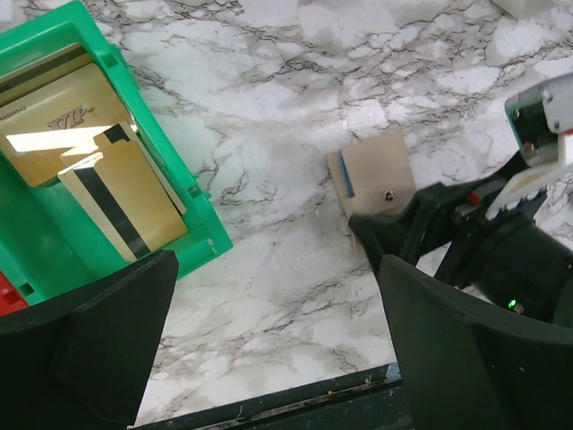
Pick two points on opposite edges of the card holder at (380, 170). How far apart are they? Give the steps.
True span ≈ 7.3 cm
Opposite edges: (335, 189), (410, 166)
Span in pixels = sqrt((410 - 335)^2 + (189 - 166)^2) = 78 px
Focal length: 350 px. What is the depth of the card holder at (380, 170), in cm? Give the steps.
Distance = focal length * true span / span in pixels = 350 * 7.3 / 78 = 32.8 cm
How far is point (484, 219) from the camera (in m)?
0.208
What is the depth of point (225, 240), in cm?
26.8
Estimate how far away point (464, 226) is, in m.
0.208
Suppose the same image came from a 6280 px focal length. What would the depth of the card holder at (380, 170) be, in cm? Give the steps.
Distance = focal length * true span / span in pixels = 6280 * 7.3 / 78 = 587.7 cm
